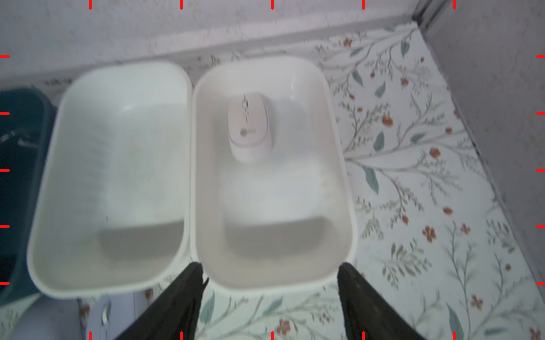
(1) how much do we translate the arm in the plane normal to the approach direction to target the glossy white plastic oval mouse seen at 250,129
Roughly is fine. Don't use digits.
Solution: Left three centimetres; up two centimetres.
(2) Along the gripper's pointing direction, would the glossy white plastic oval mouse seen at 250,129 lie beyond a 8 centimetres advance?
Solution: Yes.
